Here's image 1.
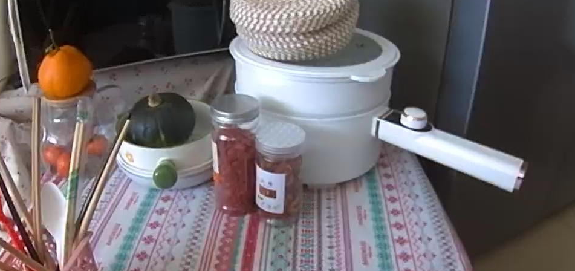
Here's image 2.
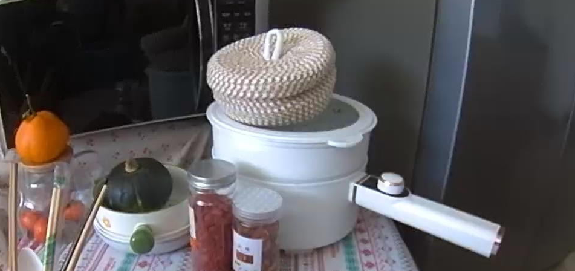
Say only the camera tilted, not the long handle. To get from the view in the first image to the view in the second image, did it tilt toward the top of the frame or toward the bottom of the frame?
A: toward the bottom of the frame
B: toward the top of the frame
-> B
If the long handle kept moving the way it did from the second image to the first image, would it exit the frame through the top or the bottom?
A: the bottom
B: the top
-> B
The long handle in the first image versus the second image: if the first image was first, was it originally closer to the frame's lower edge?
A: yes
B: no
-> B
